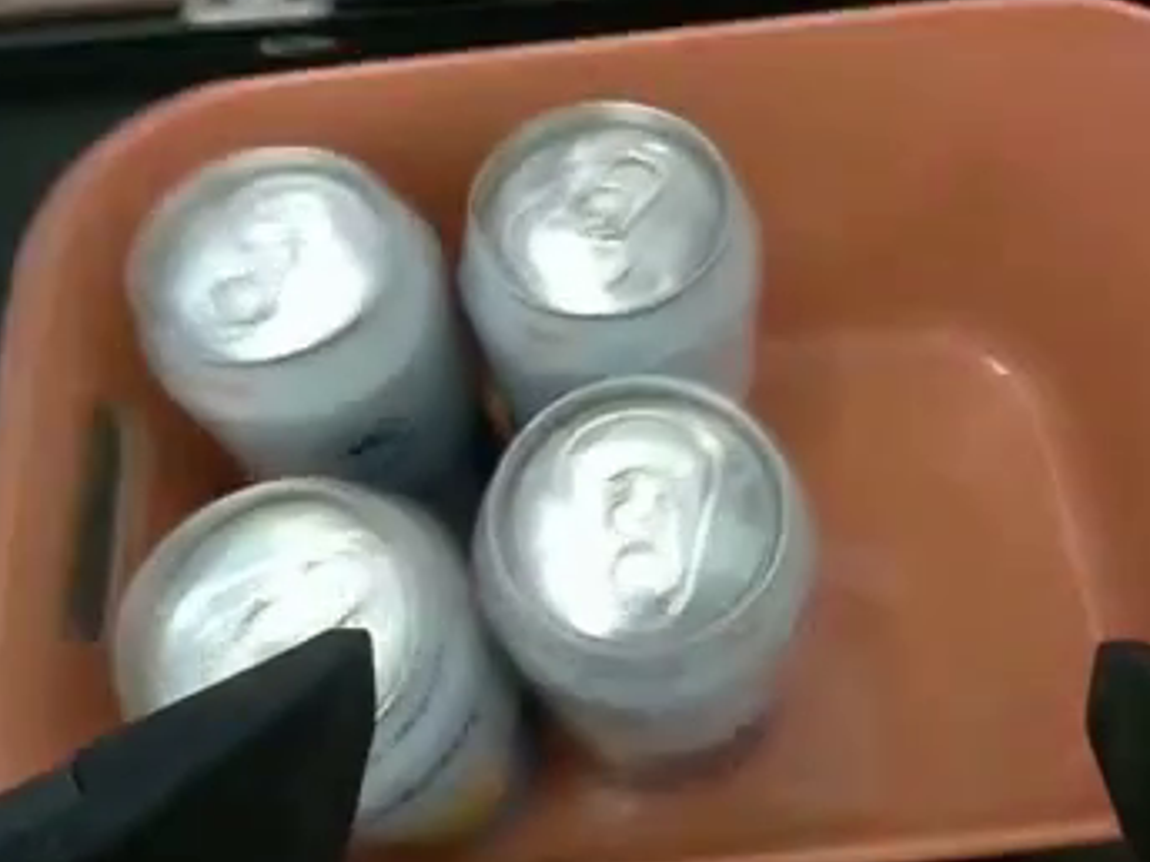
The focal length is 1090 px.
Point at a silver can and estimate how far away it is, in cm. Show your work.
Position in the image: (610, 272)
Opposite edges: (463, 271), (755, 239)
Size in the image = sqrt((755 - 463)^2 + (271 - 239)^2) = 294 px
Actual size: about 6.1 cm
Depth = focal length * actual size / size in the image = 1090 * 6.1 / 294 = 22.6 cm
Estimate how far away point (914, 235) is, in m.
0.307
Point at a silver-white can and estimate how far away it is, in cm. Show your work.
Position in the image: (646, 529)
Opposite edges: (520, 435), (773, 687)
Size in the image = sqrt((773 - 520)^2 + (687 - 435)^2) = 357 px
Actual size: about 7.0 cm
Depth = focal length * actual size / size in the image = 1090 * 7.0 / 357 = 21.4 cm
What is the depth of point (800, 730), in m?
0.298
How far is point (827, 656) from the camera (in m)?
0.306
